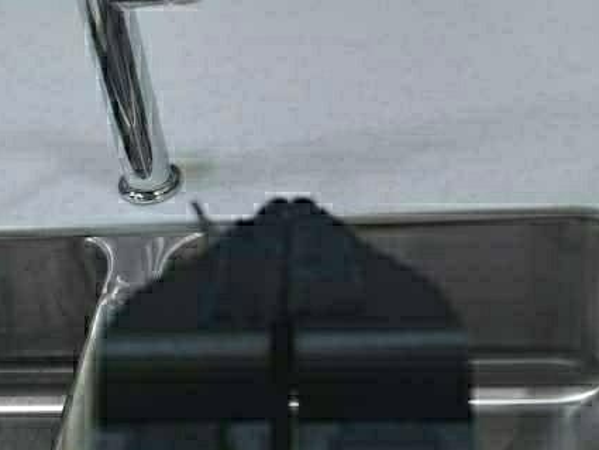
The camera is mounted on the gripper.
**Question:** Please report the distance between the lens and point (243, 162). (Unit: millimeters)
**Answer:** 750 millimeters

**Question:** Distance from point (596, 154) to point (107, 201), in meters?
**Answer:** 0.390 meters

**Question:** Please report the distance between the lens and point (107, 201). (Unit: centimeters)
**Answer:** 73.1 centimeters

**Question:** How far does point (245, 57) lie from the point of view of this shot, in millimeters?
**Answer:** 880 millimeters

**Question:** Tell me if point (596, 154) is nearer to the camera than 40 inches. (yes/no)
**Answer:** yes

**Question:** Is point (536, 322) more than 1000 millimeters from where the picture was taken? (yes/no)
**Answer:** no

